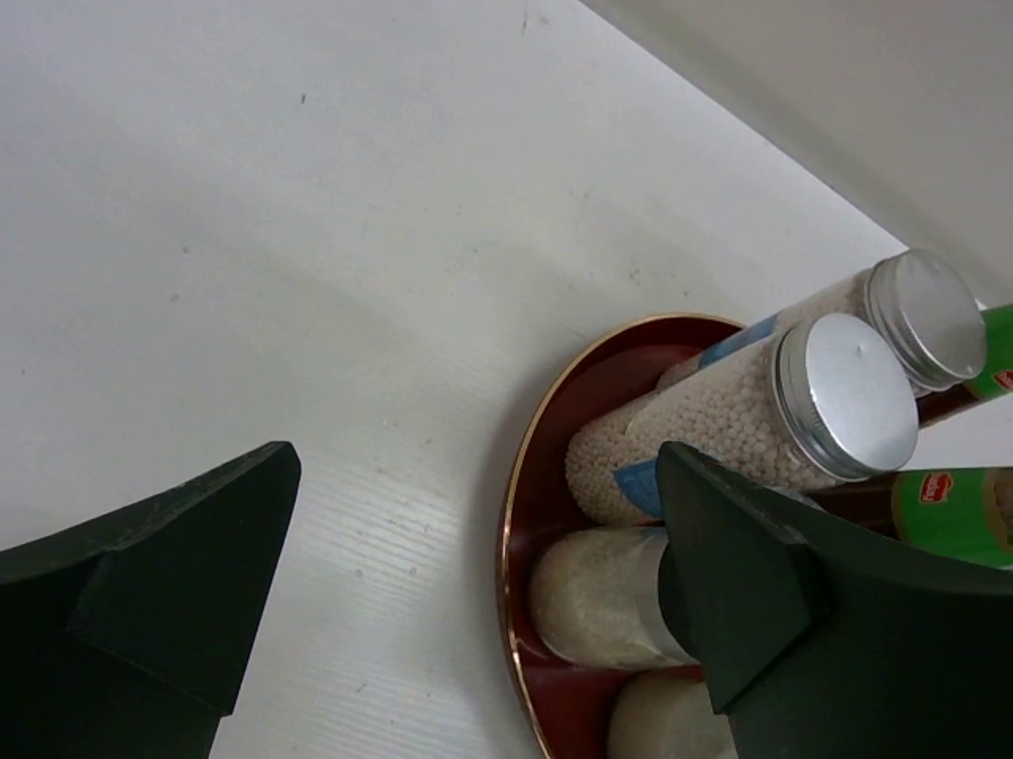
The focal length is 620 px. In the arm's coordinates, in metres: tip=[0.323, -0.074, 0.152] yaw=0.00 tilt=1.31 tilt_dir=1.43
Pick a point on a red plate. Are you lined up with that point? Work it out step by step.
Red plate: pixel (567, 699)
Going straight down, the gripper lands at: (335, 539)
Error right in the picture ≈ 0.112 m
Error up in the picture ≈ -0.066 m
Picture right, in the arm's axes = (cos(yaw), sin(yaw)) = (cos(0.00), sin(0.00)) = (1.000, 0.000)
Picture up, in the arm's axes = (-sin(yaw), cos(yaw)) = (0.000, 1.000)
Move = error right × picture right + error up × picture up = 0.112 × (1.000, 0.000) + (-0.066) × (0.000, 1.000) = (0.112, -0.066) m
Goal = tip + move = (0.323, -0.074) + (0.112, -0.066) = (0.435, -0.140) m
Distance to move = √(0.112² + (-0.066)²) = 0.130 m
Lined up (within 0.02 m)? 0.130 ≥ 0.02, so no
